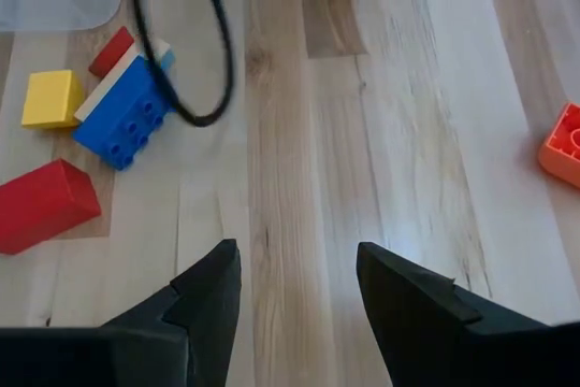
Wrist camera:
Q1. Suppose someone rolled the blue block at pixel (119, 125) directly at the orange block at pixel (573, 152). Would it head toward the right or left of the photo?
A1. right

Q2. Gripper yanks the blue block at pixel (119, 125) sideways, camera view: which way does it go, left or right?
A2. right

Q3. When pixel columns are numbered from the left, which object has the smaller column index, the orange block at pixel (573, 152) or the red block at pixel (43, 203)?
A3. the red block

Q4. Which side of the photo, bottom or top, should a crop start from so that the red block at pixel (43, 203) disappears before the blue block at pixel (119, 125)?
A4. bottom

